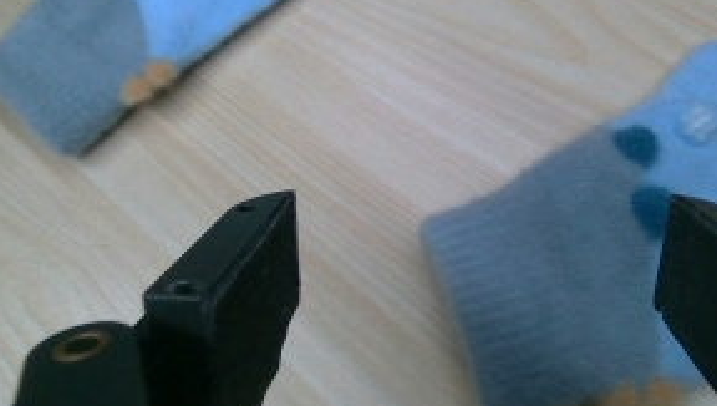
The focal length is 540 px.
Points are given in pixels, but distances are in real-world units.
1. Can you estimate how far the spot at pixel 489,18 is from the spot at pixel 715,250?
5.0 inches
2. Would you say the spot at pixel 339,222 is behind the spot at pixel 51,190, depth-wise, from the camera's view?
no
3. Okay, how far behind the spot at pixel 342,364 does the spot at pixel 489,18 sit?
1.2 inches
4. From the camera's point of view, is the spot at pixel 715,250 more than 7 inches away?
no
